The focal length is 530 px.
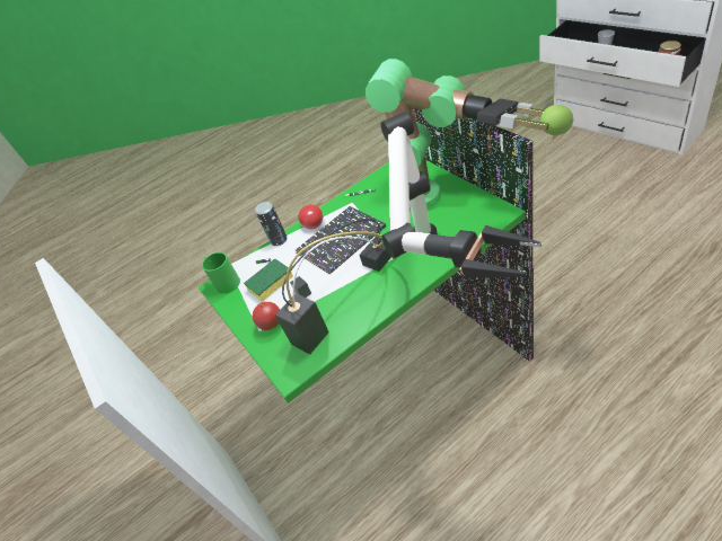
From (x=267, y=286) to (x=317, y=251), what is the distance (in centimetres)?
17.8

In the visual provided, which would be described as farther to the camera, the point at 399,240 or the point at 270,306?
the point at 270,306

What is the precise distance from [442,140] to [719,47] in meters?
1.572

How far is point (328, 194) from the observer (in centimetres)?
293.8

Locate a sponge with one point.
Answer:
(267, 280)

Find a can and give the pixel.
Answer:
(271, 223)

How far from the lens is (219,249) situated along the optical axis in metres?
2.826

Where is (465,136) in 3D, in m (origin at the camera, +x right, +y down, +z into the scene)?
(0.289, -0.371, 1.453)

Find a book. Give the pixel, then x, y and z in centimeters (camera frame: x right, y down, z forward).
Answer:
(340, 248), at (-5.9, -6.2, 148.3)

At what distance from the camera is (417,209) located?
134.0 cm

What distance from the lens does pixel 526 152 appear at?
4.230ft

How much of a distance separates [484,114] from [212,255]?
0.807 meters

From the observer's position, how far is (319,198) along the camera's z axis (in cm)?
292.8

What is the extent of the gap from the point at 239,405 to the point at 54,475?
29.99 inches

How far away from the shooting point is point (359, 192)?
1647 mm

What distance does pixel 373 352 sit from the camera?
6.991 ft

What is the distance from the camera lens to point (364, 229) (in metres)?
1.514

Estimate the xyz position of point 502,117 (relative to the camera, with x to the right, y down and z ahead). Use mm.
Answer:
(333, -360, 1230)

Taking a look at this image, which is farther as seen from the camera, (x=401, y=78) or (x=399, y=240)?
(x=401, y=78)

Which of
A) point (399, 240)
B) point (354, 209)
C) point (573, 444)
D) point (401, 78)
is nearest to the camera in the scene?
point (399, 240)

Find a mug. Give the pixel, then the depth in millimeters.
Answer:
(221,275), 1434 millimeters
